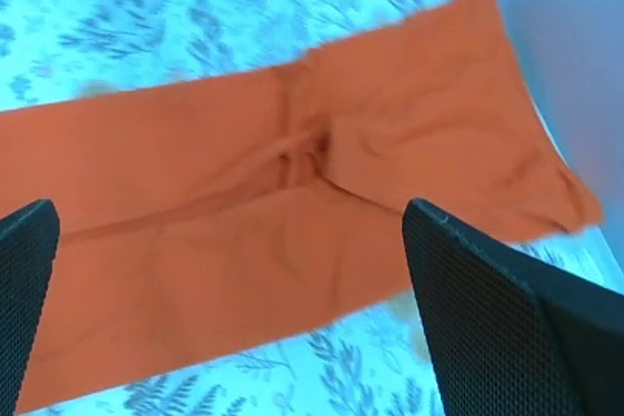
How far must I push the gripper forward so the fingertips line up with the orange cloth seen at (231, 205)? Answer: The orange cloth: 18.1 centimeters.
